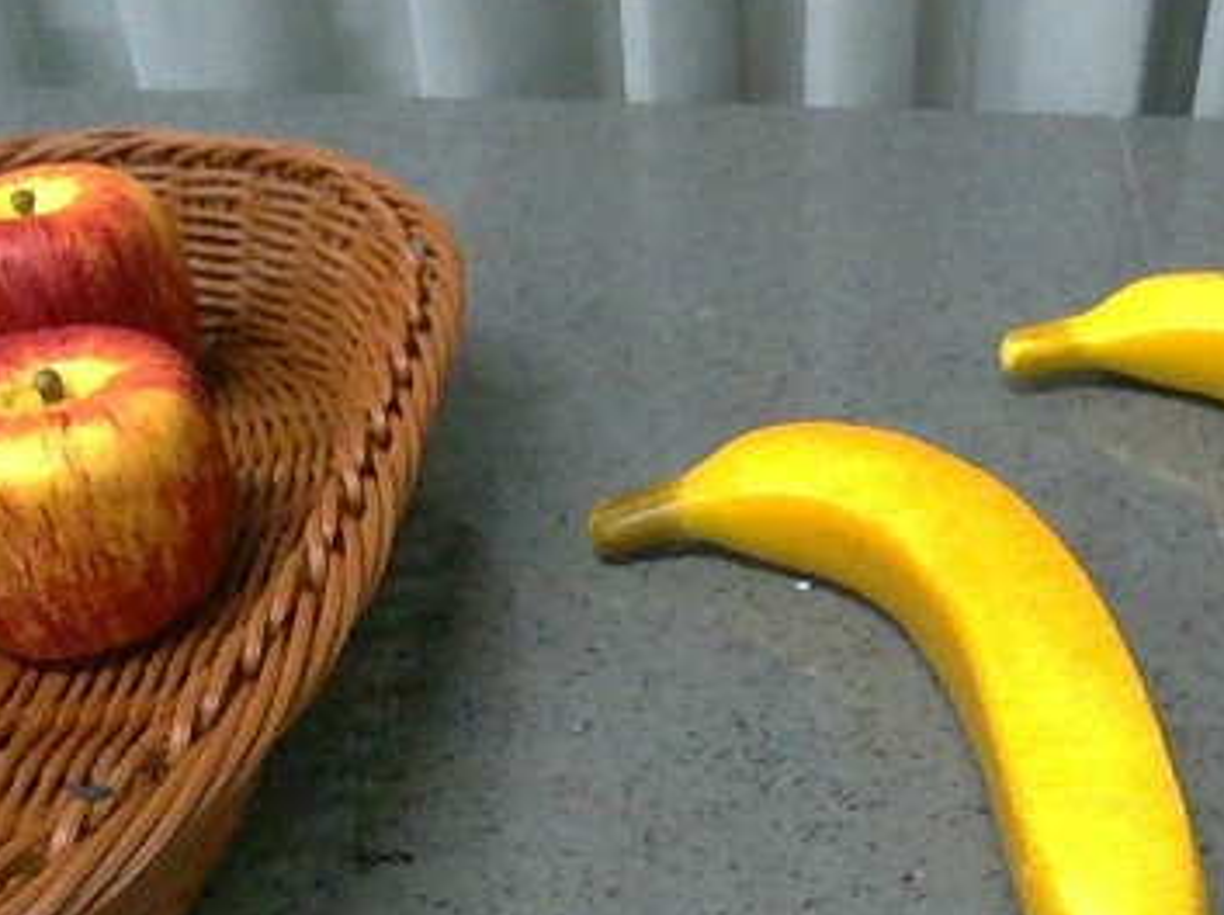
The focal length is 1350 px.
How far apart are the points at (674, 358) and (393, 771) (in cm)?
18.1
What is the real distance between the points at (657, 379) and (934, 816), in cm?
19.3
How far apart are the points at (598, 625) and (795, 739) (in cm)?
6.3
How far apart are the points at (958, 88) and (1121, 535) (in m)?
0.38
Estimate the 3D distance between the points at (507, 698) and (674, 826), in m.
0.06
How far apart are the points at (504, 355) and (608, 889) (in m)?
0.22
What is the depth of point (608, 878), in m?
0.27
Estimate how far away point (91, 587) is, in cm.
29.2
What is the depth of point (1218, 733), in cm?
30.5
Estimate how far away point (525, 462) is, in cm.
39.8
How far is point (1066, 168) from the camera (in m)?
0.58
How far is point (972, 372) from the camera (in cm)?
43.4
